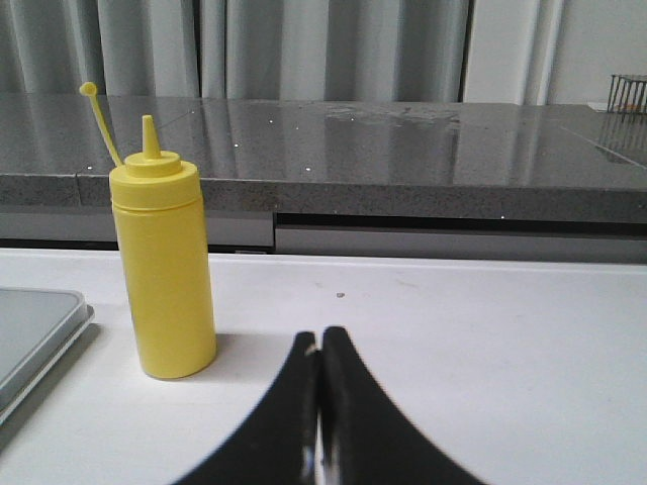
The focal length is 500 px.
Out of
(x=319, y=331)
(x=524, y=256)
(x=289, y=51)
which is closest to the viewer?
(x=319, y=331)

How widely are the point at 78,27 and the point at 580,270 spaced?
109.1 centimetres

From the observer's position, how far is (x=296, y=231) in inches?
23.80

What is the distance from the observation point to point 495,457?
0.329 meters

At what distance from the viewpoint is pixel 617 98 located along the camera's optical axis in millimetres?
1087

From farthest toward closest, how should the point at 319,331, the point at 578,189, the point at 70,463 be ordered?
the point at 578,189
the point at 319,331
the point at 70,463

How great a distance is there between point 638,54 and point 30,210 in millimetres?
1175

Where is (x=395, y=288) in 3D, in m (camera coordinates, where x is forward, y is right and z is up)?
(0.531, 0.081, -0.062)

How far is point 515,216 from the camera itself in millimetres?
564

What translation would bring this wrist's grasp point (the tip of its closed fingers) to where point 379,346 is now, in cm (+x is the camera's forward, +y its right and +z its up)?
(32.3, 4.9, -7.0)

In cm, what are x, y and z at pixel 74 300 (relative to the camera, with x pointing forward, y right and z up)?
(43.0, -21.1, -6.0)

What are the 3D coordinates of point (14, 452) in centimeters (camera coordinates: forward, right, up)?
(32.6, -19.9, -14.4)

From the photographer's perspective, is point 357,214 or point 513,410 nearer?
point 513,410

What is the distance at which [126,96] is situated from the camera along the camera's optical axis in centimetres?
113.1

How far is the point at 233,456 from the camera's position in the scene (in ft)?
0.220

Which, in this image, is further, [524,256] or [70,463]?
[524,256]

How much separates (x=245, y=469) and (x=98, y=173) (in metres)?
0.589

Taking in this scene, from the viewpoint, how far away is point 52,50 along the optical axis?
45.38 inches

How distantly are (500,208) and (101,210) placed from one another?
18.43 inches

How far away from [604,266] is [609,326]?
138 mm

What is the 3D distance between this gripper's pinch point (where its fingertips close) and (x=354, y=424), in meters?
0.042

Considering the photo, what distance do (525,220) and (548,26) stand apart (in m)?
0.652

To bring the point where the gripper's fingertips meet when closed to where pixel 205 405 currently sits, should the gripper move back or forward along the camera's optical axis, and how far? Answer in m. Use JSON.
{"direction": "forward", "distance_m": 0.254}

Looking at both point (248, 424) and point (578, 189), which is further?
point (578, 189)

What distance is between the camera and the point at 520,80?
42.44 inches

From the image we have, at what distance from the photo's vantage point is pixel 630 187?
21.91 inches

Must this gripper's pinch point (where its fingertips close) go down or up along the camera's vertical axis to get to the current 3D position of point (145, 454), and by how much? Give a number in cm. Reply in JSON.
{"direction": "down", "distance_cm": 11.4}
